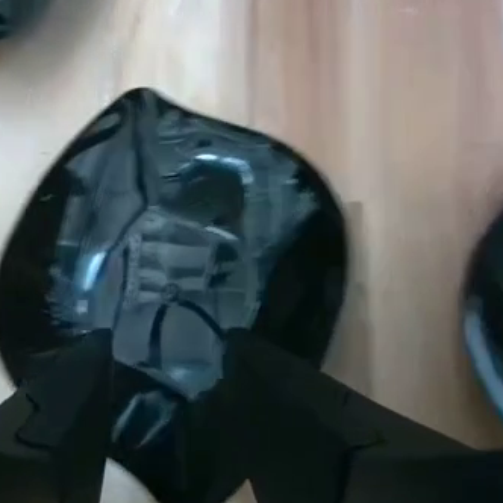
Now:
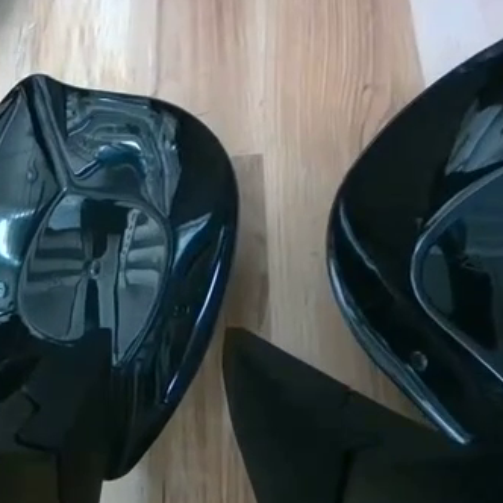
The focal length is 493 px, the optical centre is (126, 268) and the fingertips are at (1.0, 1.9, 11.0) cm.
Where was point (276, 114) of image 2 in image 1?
[378, 164]
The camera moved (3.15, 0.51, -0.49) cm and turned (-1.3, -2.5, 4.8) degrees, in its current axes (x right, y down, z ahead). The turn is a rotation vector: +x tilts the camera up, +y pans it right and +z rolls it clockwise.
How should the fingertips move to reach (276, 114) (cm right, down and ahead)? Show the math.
Match in image 1: (378, 164)
Lens distortion: small
Without the rotation = (378, 164) rotated by (1.3, 2.5, -4.8) degrees = (397, 127)
Shift in x = 397 − 276 = 121 px
Pixels from centre = 397 − 126 = 271 px
Depth = (focal length × move right − pixels from centre × move ahead) ÷ shift = (493 × 3.15 − 271 × (-0.49)) ÷ 121 = (1552.95 − (-132.79)) ÷ 121 = 1685.74 ÷ 121 = 13.9 cm
Right of the camera = (x − centre x) × depth ÷ focal length = (276 − 126) × 13.9 ÷ 493 = 4.2 cm
Down from the camera = (y − centre y) × depth ÷ focal length = (114 − 268) × 13.9 ÷ 493 = -4.3 cm
Offset = (right, down, depth) − fingertips = (4.2, -4.3, 13.9) − (1.0, 1.9, 11.0) = (3.2, -6.2, 2.9) cm
Between the fingers? no
